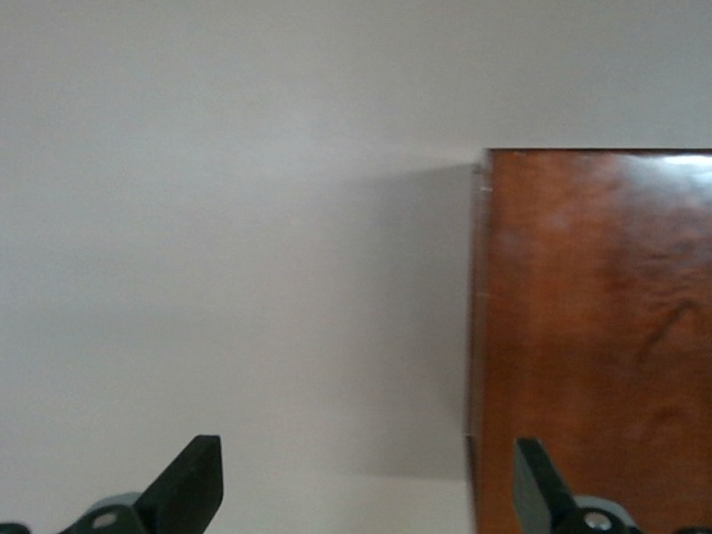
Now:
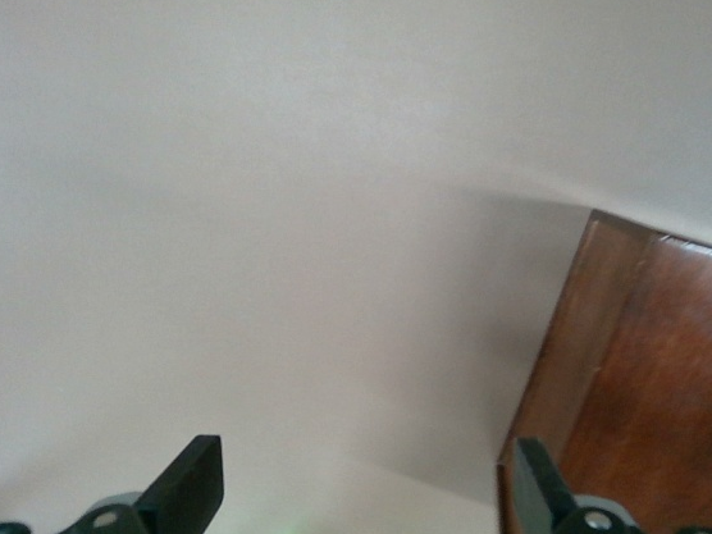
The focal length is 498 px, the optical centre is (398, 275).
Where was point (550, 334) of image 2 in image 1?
[471, 293]
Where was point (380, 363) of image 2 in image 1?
[326, 370]
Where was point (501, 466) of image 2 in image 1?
[469, 437]
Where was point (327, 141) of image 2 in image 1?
[214, 174]
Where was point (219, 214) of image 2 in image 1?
[135, 272]
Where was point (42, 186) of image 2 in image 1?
out of view
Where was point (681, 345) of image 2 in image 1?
[548, 248]
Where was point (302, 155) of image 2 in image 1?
[196, 194]
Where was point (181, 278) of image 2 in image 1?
[116, 344]
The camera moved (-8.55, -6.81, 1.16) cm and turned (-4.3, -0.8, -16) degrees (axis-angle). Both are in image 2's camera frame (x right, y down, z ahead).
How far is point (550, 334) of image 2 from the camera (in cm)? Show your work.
In image 1: (471, 293)
Lens distortion: small
Corrected for the turn = (471, 293) rotated by (4.3, 0.8, 16) degrees = (475, 277)
Shift in x = 475 - 550 = -75 px
Pixels from centre = 475 - 398 = 77 px
Depth = (focal length × move right - pixels from centre × move ahead) / shift = (498 × (-8.55) - 77 × 1.16) / (-75) = (-4257.9 - 89.32) / (-75) = -4347.22 / (-75) = 58.0 cm
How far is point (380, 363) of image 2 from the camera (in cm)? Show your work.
In image 1: (326, 370)
Lens distortion: small
Corrected for the turn = (326, 370) rotated by (4.3, 0.8, 16) degrees = (316, 310)
Shift in x = 316 - 380 = -64 px
Pixels from centre = 316 - 398 = -82 px
Depth = (focal length × move right - pixels from centre × move ahead) / shift = (498 × (-8.55) - (-82) × 1.16) / (-64) = (-4257.9 - (-95.12)) / (-64) = -4162.78 / (-64) = 65.0 cm
